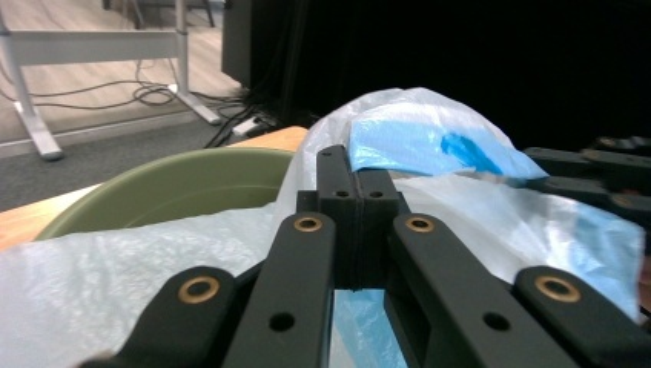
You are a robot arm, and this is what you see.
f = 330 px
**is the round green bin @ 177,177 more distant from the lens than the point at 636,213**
Yes

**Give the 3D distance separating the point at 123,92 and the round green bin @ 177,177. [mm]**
About 2083 mm.

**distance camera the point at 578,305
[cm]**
About 5.5 cm.

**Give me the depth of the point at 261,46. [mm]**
1790 mm, roughly.

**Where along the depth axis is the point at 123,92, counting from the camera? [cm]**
Maybe 192.5 cm.

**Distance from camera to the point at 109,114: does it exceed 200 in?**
No

